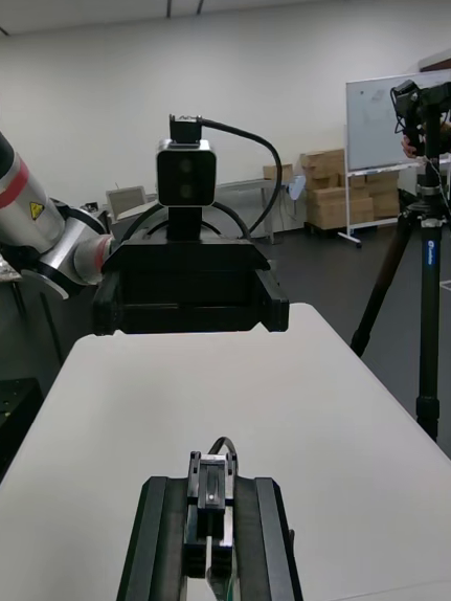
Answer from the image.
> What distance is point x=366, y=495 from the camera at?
23.0 inches.
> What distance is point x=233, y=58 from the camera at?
173.1 inches.
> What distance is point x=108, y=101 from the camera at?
172.5 inches.
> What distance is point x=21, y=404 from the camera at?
77.7 inches.
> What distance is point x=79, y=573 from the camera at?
20.3 inches.
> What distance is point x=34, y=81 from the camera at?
168.2 inches.
